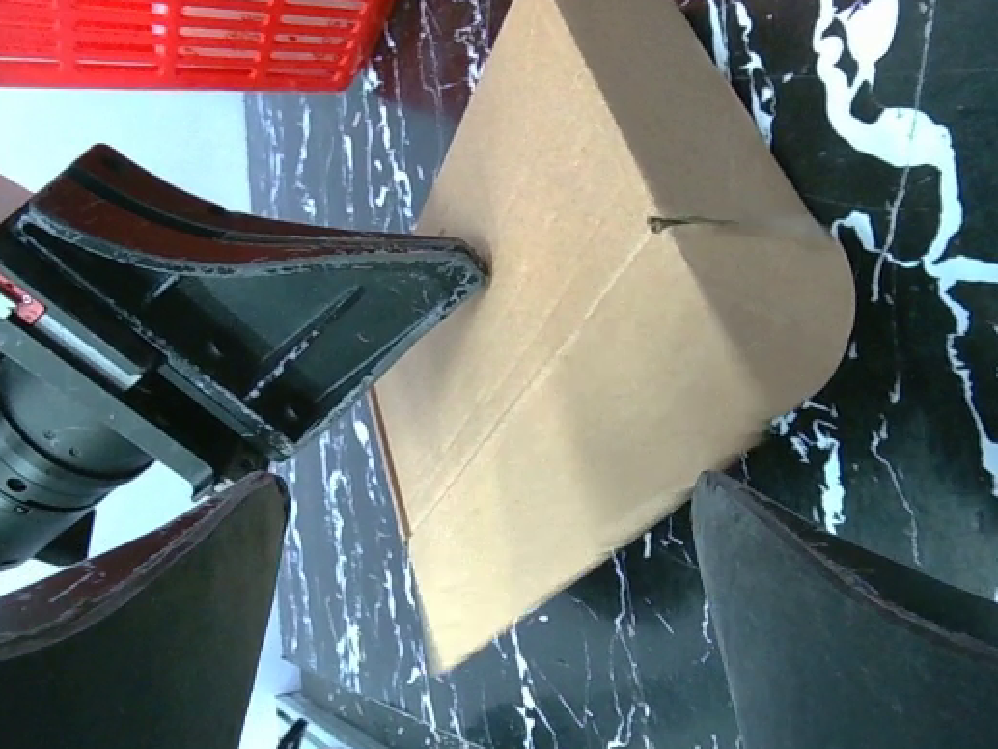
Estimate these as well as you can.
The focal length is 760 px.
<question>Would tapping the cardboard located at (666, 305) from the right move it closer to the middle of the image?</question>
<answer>Yes.</answer>
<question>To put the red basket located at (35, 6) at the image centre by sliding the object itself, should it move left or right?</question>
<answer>Right.</answer>
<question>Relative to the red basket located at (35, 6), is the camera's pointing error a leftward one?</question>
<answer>No.</answer>
